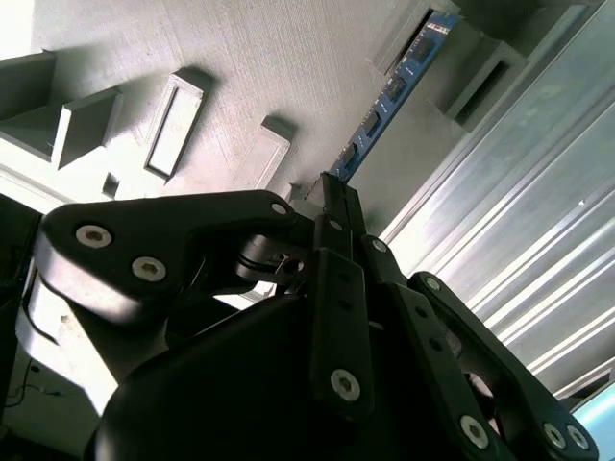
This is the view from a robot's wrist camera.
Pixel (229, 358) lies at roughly 68 millimeters from the camera.
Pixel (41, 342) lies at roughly 82 millimeters from the camera.
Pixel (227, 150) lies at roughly 204 millimeters from the camera.
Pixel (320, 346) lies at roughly 72 millimeters from the camera.
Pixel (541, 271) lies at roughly 237 millimeters from the camera.
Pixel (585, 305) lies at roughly 248 millimeters from the camera.
